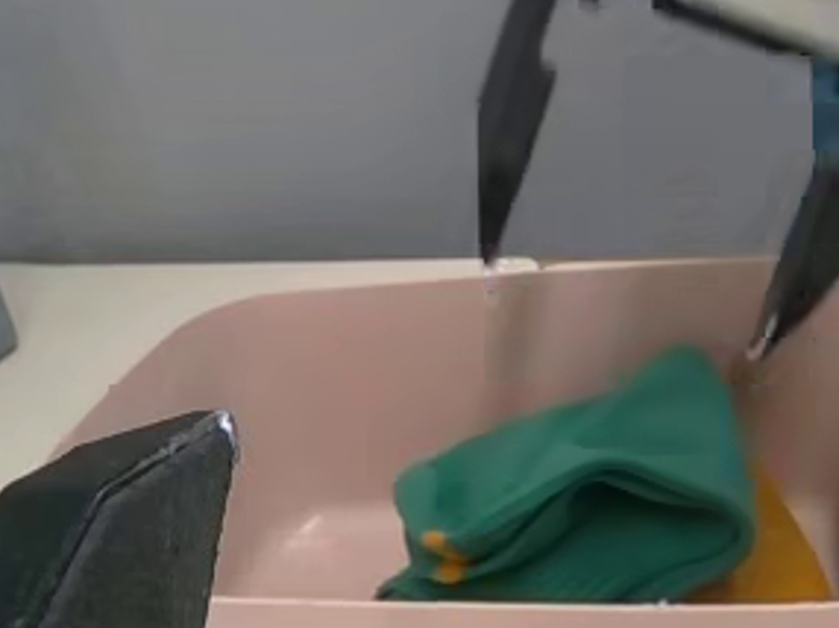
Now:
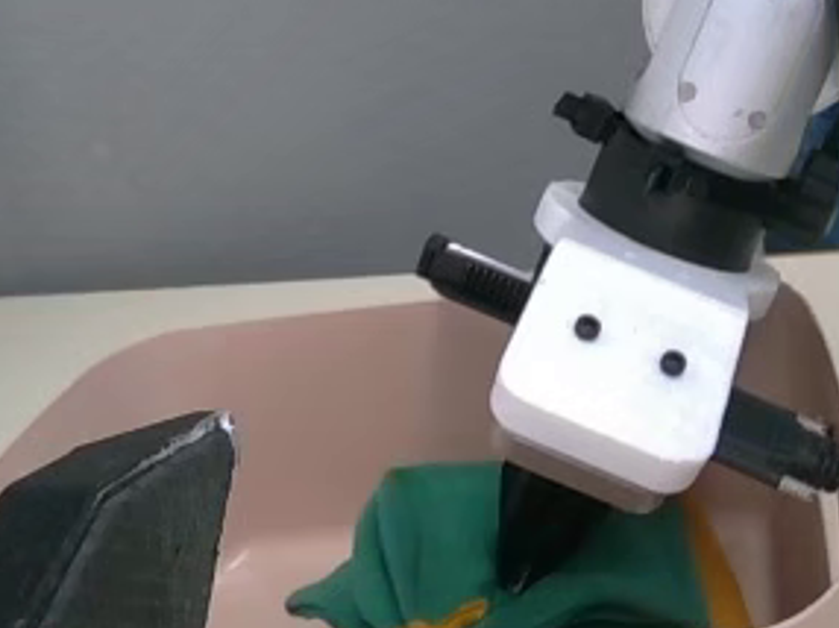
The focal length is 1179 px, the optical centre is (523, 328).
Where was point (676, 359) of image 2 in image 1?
moved
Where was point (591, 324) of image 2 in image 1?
moved
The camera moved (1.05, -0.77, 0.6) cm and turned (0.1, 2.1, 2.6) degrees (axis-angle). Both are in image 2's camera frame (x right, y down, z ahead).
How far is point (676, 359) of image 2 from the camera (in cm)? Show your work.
Same point in image 1: it moved, so can't triangulate
Depth by eye ≈ 25.4 cm
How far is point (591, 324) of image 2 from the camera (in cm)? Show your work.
Same point in image 1: it moved, so can't triangulate
Depth by eye ≈ 25.3 cm
